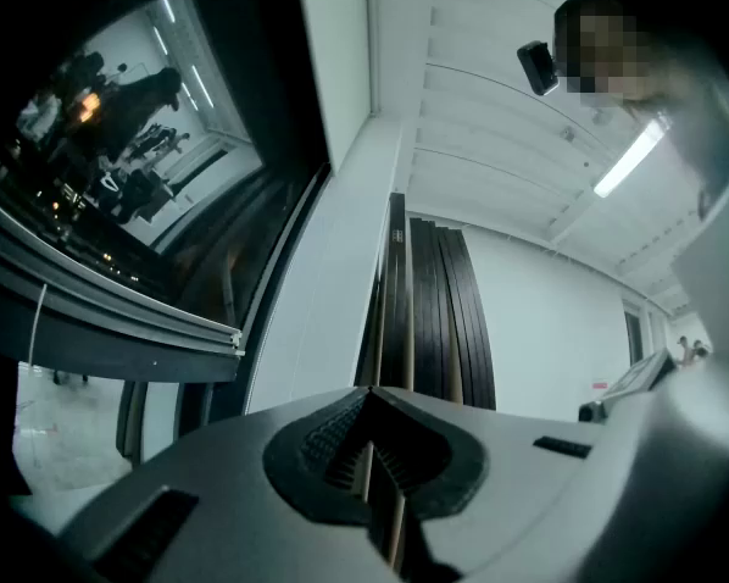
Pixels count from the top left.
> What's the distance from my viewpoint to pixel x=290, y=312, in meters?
About 0.46 m.
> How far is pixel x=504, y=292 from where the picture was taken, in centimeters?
166 cm.
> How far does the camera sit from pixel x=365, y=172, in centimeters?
Depth: 69 cm.
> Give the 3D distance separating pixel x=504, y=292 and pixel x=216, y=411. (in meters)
approx 2.28 m
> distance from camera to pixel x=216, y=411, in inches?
Somewhere near 13 in.
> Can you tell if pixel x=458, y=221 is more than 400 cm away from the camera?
no
